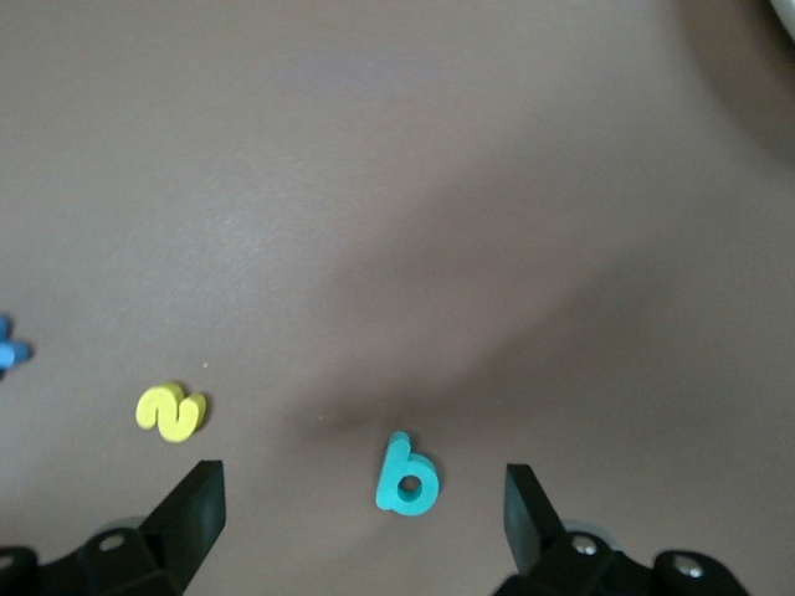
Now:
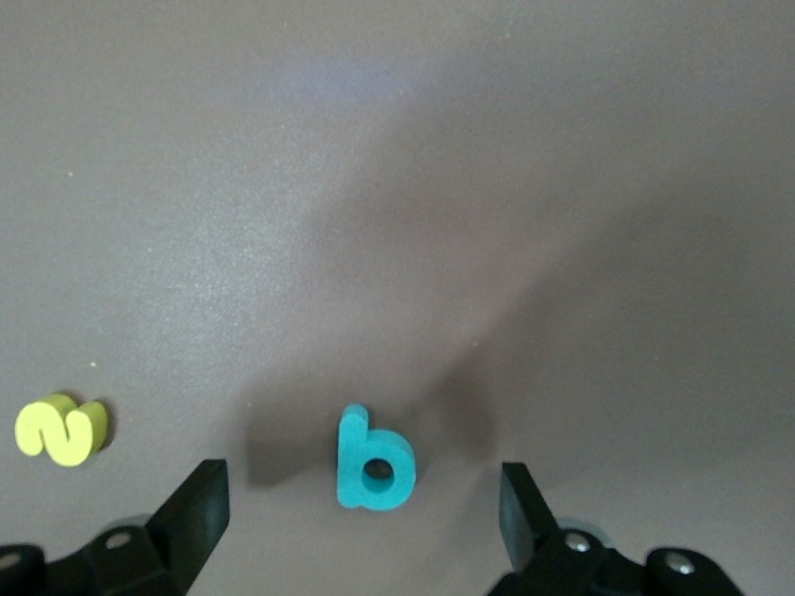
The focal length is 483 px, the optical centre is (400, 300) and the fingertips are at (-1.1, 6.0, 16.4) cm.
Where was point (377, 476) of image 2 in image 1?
[406, 488]
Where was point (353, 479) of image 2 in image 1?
[390, 488]
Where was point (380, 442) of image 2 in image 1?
[416, 464]
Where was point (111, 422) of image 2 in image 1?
[208, 412]
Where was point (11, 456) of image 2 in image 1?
[130, 426]
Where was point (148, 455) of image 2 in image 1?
[233, 441]
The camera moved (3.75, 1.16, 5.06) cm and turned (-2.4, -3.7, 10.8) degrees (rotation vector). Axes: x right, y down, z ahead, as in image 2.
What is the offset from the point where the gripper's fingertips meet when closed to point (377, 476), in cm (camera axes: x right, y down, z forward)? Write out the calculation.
Same point in image 1: (406, 488)
Lens distortion: small
Without the rotation = (406, 488) rotated by (2.4, 3.7, -10.8) degrees = (470, 459)
Disparity in x = 470 − 377 = 93 px
Pixels from centre = 470 − 400 = 70 px
Depth = (focal length × move right − pixels from centre × move ahead) ÷ disparity = (483 × 3.75 − 70 × 5.06) ÷ 93 = (1811.25 − 354.2) ÷ 93 = 1457.05 ÷ 93 = 15.7 cm
Right of the camera = (x − centre x) × depth ÷ focal length = (377 − 400) × 15.7 ÷ 483 = -0.7 cm
Down from the camera = (y − centre y) × depth ÷ focal length = (476 − 300) × 15.7 ÷ 483 = 5.7 cm
From the fingertips = (right, down, depth) − fingertips = (-0.7, 5.7, 15.7) − (-1.1, 6.0, 16.4) = (0.4, -0.3, -0.7) cm
Between the fingers? yes
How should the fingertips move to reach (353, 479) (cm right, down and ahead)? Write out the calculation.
Same point in image 1: (390, 488)
Lens distortion: small
Without the rotation = (390, 488) rotated by (2.4, 3.7, -10.8) degrees = (454, 461)
Disparity in x = 454 − 353 = 101 px
Pixels from centre = 454 − 400 = 54 px
Depth = (focal length × move right − pixels from centre × move ahead) ÷ disparity = (483 × 3.75 − 54 × 5.06) ÷ 101 = (1811.25 − 273.24) ÷ 101 = 1538.01 ÷ 101 = 15.2 cm
Right of the camera = (x − centre x) × depth ÷ focal length = (353 − 400) × 15.2 ÷ 483 = -1.5 cm
Down from the camera = (y − centre y) × depth ÷ focal length = (479 − 300) × 15.2 ÷ 483 = 5.6 cm
From the fingertips = (right, down, depth) − fingertips = (-1.5, 5.6, 15.2) − (-1.1, 6.0, 16.4) = (-0.4, -0.4, -1.2) cm
Between the fingers? yes
